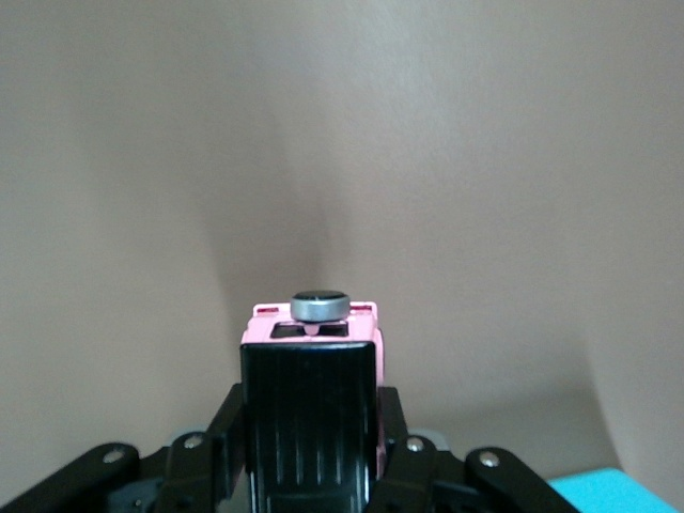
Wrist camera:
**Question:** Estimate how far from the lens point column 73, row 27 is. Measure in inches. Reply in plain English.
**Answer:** From the viewpoint of this photo, point column 73, row 27 is 9.1 inches away.

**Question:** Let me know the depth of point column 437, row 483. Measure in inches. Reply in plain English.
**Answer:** The picture puts point column 437, row 483 at a depth of 4.1 inches.

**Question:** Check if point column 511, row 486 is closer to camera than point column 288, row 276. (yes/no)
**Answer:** yes

